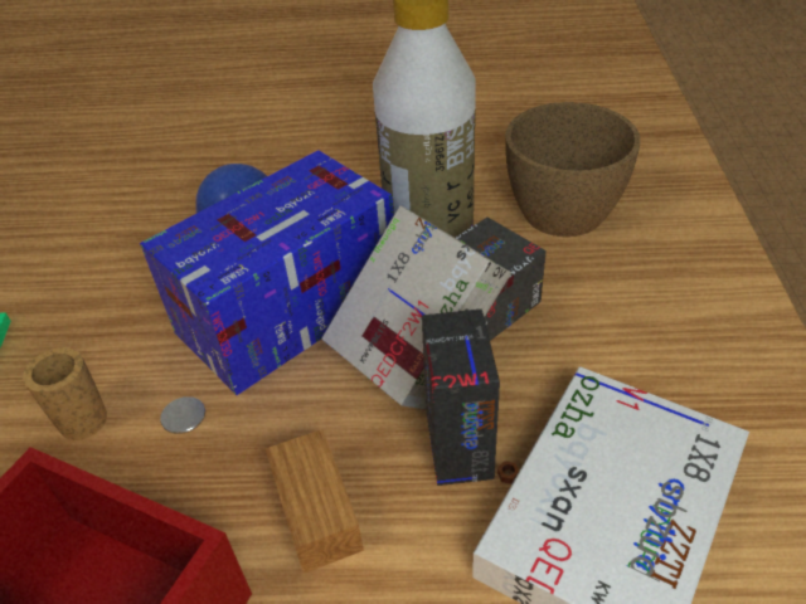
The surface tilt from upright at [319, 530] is 89 degrees.
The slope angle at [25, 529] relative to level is 90 degrees.
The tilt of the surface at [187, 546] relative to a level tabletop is 90 degrees.
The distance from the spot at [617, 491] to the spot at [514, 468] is 5.5 centimeters.
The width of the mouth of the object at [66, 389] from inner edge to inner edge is 2.2 centimeters.
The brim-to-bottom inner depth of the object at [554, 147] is 6.0 centimeters.
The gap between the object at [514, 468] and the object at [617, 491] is 0.4 centimeters.
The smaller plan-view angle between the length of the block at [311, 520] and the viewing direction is 18 degrees.
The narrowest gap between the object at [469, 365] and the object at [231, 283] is 8.6 centimeters.
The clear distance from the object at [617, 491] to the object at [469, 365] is 1.4 centimeters.
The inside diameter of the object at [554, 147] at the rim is 7.9 centimeters.
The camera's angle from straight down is 46 degrees.
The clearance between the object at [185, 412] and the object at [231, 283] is 1.7 centimeters.
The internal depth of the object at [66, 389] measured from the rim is 3.8 centimeters.
